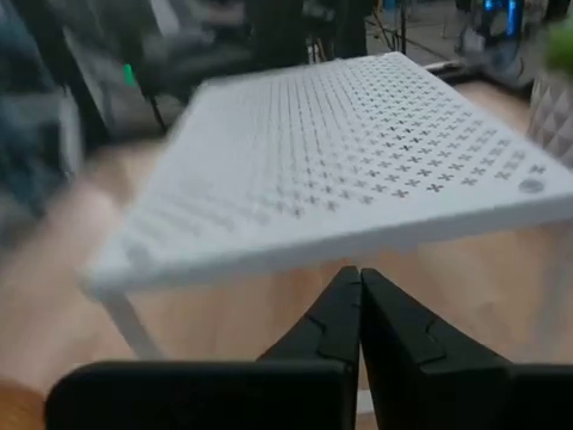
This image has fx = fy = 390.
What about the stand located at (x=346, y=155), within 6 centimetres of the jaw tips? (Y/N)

N

